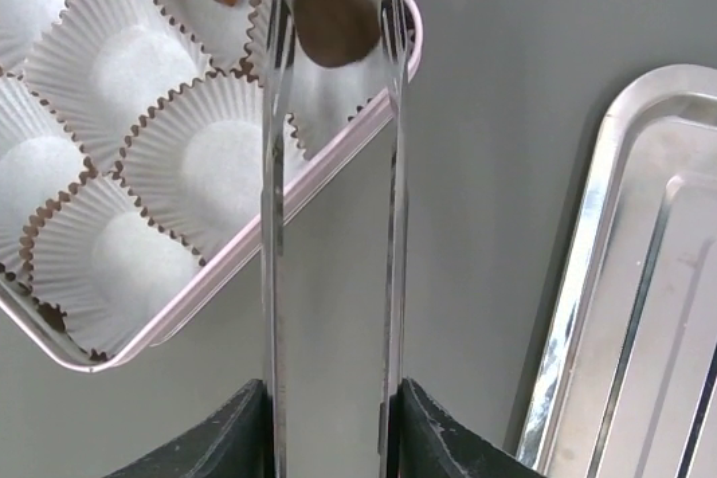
the tray at pixel <650, 404> depth along approach from the fingertips	4.9 cm
the tray at pixel <650, 404> left/right of gripper	Right
